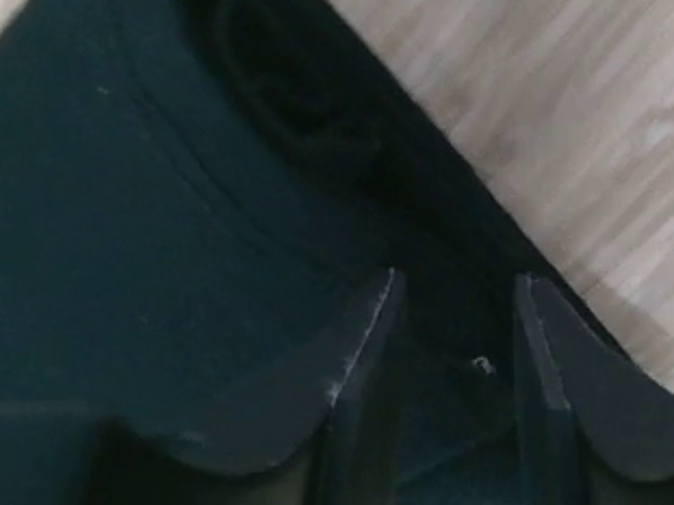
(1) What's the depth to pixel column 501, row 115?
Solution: The camera is 15.3 cm from pixel column 501, row 115.
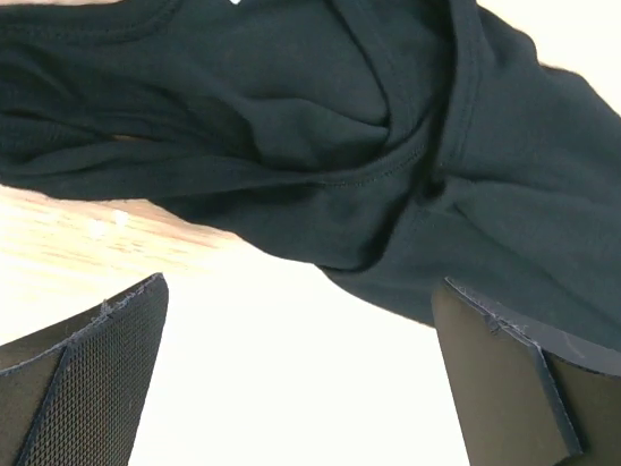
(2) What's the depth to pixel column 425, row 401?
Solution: The camera is 26.7 cm from pixel column 425, row 401.
